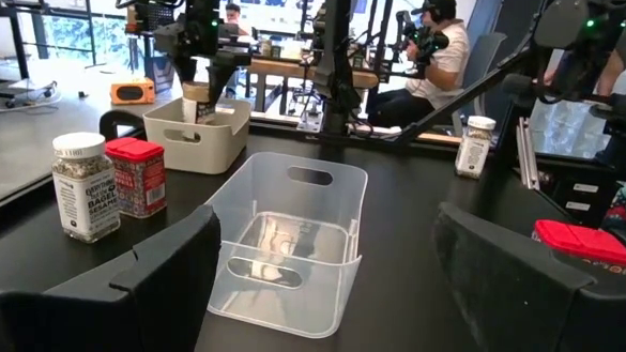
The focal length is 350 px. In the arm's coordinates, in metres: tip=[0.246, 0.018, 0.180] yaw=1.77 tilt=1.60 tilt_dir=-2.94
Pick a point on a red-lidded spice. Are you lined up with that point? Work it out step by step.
Red-lidded spice: at (135, 154)
Spot straight below the gripper: below the image
Offset right in the image ~ -0.191 m
Offset up in the image ~ 0.290 m
Image right, in the arm's axes = (cos(yaw), sin(yaw)) = (cos(1.77), sin(1.77)) = (-0.198, 0.980)
Image up, in the arm's axes = (-sin(yaw), cos(yaw)) = (-0.980, -0.198)
Move = offset right * image right + offset up * image up = -0.191 * (-0.198, 0.980) + 0.290 * (-0.980, -0.198) = (-0.246, -0.245) m
Target = tip + move = (0.246, 0.018) + (-0.246, -0.245) = (0.000, -0.227) m
Distance to move = sqrt((-0.246)**2 + (-0.245)**2) = 0.347 m
Lined up (within 0.02 m)? 0.347 >= 0.02, so no
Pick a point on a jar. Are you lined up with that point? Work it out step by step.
Jar: at (82, 168)
Spot straight below the gripper: below the image
Offset right in the image ~ -0.220 m
Offset up in the image ~ 0.231 m
Image right, in the arm's axes = (cos(yaw), sin(yaw)) = (cos(1.77), sin(1.77)) = (-0.198, 0.980)
Image up, in the arm's axes = (-sin(yaw), cos(yaw)) = (-0.980, -0.198)
Move = offset right * image right + offset up * image up = -0.220 * (-0.198, 0.980) + 0.231 * (-0.980, -0.198) = (-0.183, -0.261) m
Target = tip + move = (0.246, 0.018) + (-0.183, -0.261) = (0.063, -0.243) m
Distance to move = sqrt((-0.183)**2 + (-0.261)**2) = 0.319 m
Lined up (within 0.02 m)? 0.319 >= 0.02, so no
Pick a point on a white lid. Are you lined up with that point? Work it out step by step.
White lid: at (75, 144)
Spot straight below the gripper: below the image
Offset right in the image ~ -0.228 m
Offset up in the image ~ 0.236 m
Image right, in the arm's axes = (cos(yaw), sin(yaw)) = (cos(1.77), sin(1.77)) = (-0.198, 0.980)
Image up, in the arm's axes = (-sin(yaw), cos(yaw)) = (-0.980, -0.198)
Move = offset right * image right + offset up * image up = -0.228 * (-0.198, 0.980) + 0.236 * (-0.980, -0.198) = (-0.186, -0.270) m
Target = tip + move = (0.246, 0.018) + (-0.186, -0.270) = (0.060, -0.252) m
Distance to move = sqrt((-0.186)**2 + (-0.270)**2) = 0.328 m
Lined up (within 0.02 m)? 0.328 >= 0.02, so no
